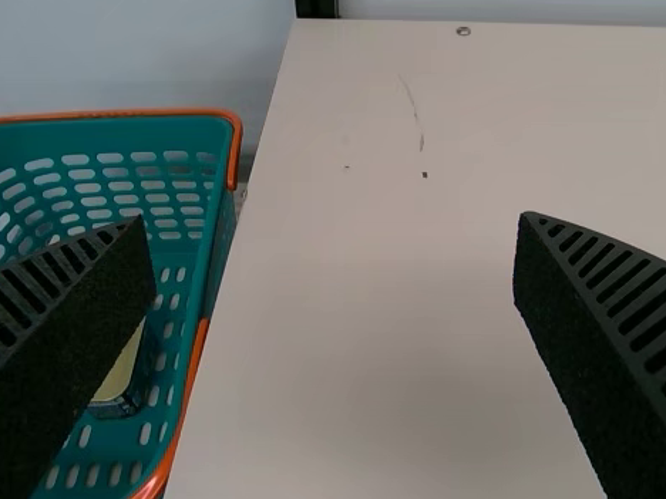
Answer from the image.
I'm wondering how far the spot at pixel [478, 20] is from the spot at pixel [608, 279]. Measure in mm. Just the number.
556
Of the spot at pixel [265, 179] and the spot at pixel [478, 20], which is a longer way from the camera?
spot at pixel [478, 20]
How far away from the viewer does the spot at pixel [34, 107] sit? Measure in mm. Just the number.
719
Give me the range from the camera to the spot at pixel [379, 394]. Measure in mm. Just the number.
304
So how far away from us is the spot at pixel [456, 414] in this picture? Measure in mm. Just the number.
294
The spot at pixel [608, 279] vs the spot at pixel [37, 24]: is the first one nearer the camera?
yep
